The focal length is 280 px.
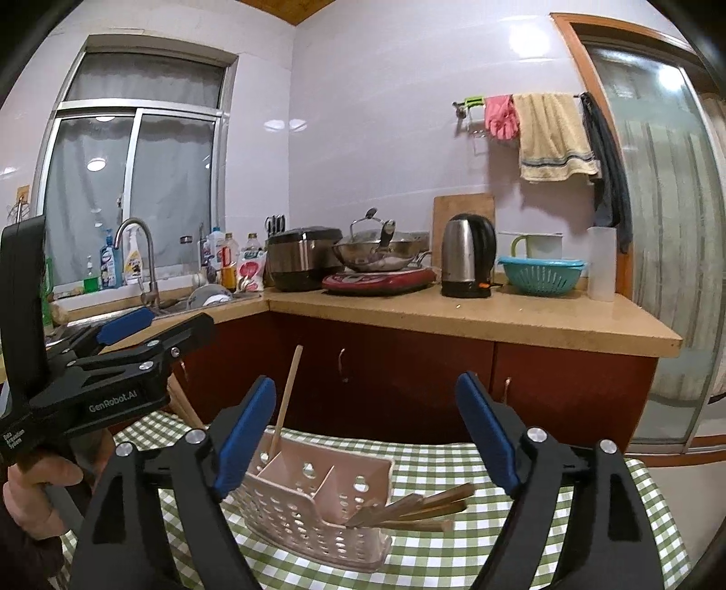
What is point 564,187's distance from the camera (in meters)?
0.756

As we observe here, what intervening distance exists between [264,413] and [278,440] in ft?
0.622

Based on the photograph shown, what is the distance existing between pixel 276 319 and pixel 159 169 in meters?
1.178

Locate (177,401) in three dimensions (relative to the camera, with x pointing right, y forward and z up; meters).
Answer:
(-0.180, 0.212, -0.091)

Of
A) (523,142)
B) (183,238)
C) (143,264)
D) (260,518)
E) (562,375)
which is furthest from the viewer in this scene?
(183,238)

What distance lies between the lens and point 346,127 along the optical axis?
126.6cm

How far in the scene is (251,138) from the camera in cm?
133.4

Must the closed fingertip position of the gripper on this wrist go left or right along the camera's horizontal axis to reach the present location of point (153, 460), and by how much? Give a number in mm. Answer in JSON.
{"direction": "left", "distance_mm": 70}

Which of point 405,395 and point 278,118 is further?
point 278,118

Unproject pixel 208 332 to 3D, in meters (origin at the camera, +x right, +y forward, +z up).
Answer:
(-0.096, 0.151, -0.016)

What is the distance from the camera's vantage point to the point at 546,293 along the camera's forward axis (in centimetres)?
68.8

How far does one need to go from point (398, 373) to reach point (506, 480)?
607mm

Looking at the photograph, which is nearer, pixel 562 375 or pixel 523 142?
pixel 562 375

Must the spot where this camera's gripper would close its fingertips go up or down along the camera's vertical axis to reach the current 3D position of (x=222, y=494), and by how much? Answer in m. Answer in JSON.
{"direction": "down", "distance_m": 0.018}

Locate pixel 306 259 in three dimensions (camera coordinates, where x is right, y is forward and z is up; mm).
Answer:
(-217, 1008, 175)

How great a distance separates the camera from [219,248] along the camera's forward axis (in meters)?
1.176

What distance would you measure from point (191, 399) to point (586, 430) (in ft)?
3.355

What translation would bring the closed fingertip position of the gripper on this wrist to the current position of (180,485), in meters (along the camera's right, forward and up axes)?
(-0.051, -0.078, -0.012)

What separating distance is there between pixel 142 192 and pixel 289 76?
129.0cm

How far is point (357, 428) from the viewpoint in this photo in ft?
2.569

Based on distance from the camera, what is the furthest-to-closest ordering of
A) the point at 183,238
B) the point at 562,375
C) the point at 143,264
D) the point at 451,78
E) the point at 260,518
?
1. the point at 183,238
2. the point at 143,264
3. the point at 451,78
4. the point at 562,375
5. the point at 260,518

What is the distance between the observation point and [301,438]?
0.488m

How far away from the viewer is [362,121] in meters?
1.204

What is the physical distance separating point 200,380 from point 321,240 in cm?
65.8

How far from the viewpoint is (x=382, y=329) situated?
665 millimetres

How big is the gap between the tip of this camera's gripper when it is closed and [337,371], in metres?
0.679

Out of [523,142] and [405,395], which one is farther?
[523,142]
